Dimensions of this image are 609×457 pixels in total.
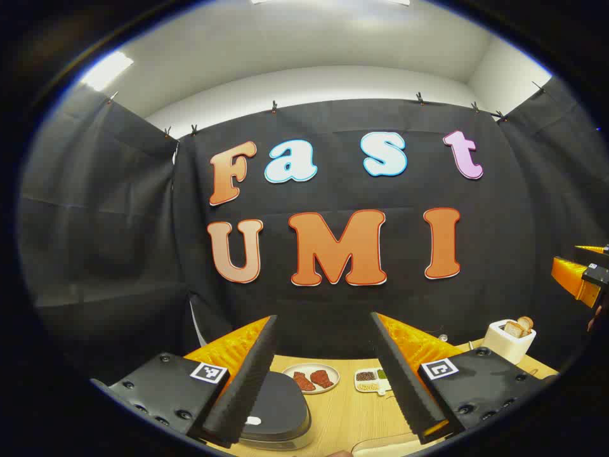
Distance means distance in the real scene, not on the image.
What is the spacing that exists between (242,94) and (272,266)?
4.152 feet

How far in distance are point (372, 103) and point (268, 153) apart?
60.7 centimetres

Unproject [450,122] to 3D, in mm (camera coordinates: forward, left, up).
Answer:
(675, -703, 599)

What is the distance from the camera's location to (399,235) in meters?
0.67

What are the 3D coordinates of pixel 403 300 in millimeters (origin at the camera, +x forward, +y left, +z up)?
(642, -361, -302)

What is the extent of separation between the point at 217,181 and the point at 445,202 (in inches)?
40.79

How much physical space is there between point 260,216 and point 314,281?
37.6 centimetres

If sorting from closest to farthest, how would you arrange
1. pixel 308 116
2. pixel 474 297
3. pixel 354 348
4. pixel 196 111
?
pixel 474 297 → pixel 354 348 → pixel 308 116 → pixel 196 111

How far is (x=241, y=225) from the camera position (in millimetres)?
866

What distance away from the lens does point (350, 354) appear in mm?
678

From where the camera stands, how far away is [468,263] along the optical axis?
57.0cm

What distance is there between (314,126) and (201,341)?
4.879 ft

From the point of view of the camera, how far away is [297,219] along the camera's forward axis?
0.79 meters

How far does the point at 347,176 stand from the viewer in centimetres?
76.5

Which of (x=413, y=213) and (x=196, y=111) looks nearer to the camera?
(x=413, y=213)

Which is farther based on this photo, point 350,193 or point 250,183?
point 250,183

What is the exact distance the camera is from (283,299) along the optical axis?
30.85 inches

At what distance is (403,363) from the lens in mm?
65

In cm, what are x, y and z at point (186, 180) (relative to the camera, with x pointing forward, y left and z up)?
(99.2, 67.9, 31.1)

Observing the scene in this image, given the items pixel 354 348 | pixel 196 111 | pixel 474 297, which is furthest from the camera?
pixel 196 111

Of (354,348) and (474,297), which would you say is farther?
(354,348)

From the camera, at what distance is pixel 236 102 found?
104.5 cm

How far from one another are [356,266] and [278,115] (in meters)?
0.92
